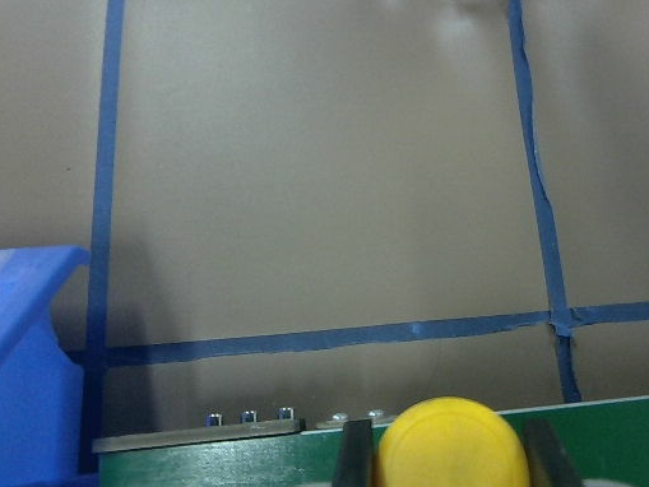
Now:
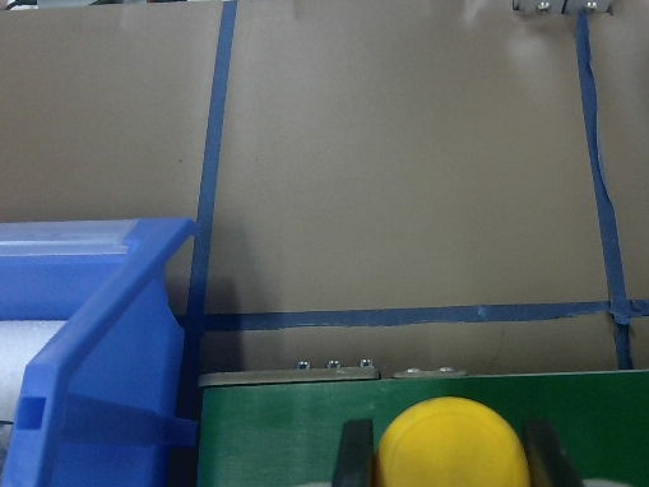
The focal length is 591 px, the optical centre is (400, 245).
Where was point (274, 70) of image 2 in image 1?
[174, 59]
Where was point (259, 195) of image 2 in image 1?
[163, 207]
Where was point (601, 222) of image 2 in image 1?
[539, 224]
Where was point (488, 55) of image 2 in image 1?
[416, 38]
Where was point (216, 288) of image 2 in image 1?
[117, 317]
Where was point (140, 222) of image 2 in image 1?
[17, 254]
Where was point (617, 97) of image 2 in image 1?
[554, 85]
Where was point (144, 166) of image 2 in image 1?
[25, 176]
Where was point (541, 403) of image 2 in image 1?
hidden
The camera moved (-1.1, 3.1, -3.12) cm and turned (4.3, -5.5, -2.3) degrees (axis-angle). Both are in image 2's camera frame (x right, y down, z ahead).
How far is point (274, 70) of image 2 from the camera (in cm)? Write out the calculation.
Same point in image 1: (174, 59)
Lens distortion: small
Corrected for the turn = (174, 59) rotated by (-4.3, 5.5, 2.3) degrees = (247, 104)
Disparity in y = 104 - 70 = 34 px
Pixels from centre = 104 - 245 = -141 px
Depth = (focal length * move down - pixels from centre * move ahead) / disparity = (591 * 3.1 - (-141) * (-3.12)) / 34 = (1832.1 - 439.92) / 34 = 1392.18 / 34 = 40.9 cm
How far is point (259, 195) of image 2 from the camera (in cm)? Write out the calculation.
Same point in image 1: (163, 207)
Lens distortion: small
Corrected for the turn = (163, 207) rotated by (-4.3, 5.5, 2.3) degrees = (228, 244)
Disparity in y = 244 - 195 = 49 px
Pixels from centre = 244 - 245 = -1 px
Depth = (focal length * move down - pixels from centre * move ahead) / disparity = (591 * 3.1 - (-1) * (-3.12)) / 49 = (1832.1 - 3.12) / 49 = 1828.98 / 49 = 37.3 cm
